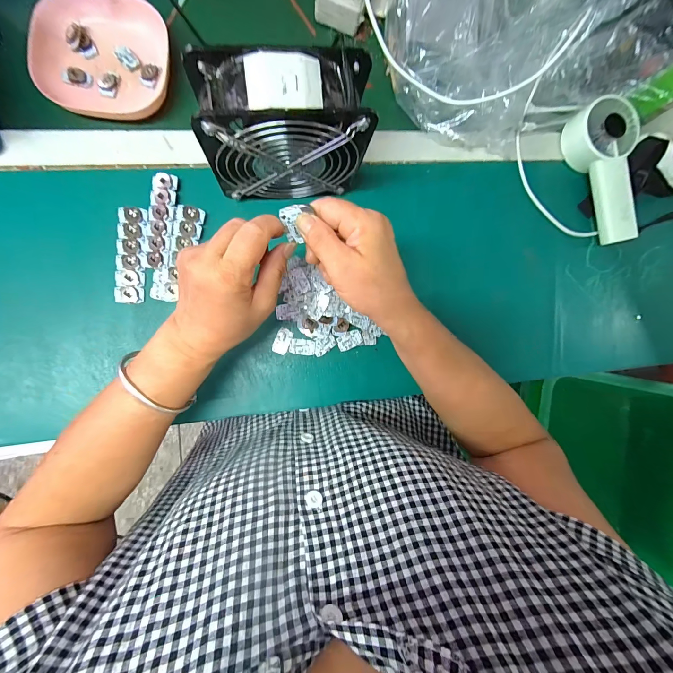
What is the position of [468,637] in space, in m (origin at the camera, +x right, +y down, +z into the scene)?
(0.068, 0.155, 0.161)

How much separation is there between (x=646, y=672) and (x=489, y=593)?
0.066 m

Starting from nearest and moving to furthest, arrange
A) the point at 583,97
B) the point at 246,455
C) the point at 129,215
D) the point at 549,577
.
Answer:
the point at 549,577
the point at 246,455
the point at 129,215
the point at 583,97

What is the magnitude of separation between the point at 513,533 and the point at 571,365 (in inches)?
12.68

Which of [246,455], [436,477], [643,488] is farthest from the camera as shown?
[643,488]

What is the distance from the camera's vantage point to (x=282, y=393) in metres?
0.376

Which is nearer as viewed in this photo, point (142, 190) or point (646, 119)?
point (142, 190)

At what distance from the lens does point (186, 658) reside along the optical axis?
15.9cm

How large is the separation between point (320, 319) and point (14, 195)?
365mm

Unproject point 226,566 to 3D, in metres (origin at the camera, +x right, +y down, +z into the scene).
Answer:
(-0.068, 0.143, 0.194)

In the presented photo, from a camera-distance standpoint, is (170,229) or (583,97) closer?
(170,229)

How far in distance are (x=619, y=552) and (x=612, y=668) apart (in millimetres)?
81

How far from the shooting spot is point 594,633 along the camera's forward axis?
6.20 inches

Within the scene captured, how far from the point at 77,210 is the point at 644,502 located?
133.5cm

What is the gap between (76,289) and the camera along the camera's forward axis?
350 mm

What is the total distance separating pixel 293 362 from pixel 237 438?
106 mm

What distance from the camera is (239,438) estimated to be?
354 millimetres

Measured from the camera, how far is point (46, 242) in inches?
13.94

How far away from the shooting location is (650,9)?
1.383ft

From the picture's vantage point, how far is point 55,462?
0.242 meters

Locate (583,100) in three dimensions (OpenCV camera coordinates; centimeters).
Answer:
(32.2, -30.7, 40.7)

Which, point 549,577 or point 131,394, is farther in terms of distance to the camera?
point 131,394

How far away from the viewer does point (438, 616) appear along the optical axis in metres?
0.173
